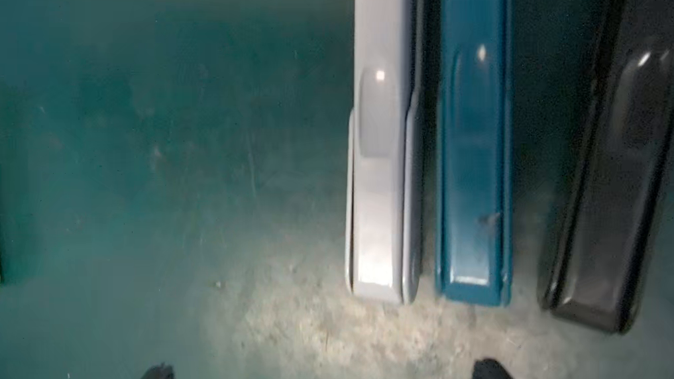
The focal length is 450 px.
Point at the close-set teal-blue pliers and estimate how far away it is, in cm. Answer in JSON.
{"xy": [473, 99], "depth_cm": 15.8}
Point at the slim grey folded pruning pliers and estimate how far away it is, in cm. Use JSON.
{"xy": [383, 112], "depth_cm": 17.9}
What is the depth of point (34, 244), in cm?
29.8
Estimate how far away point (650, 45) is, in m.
0.14
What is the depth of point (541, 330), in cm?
18.5
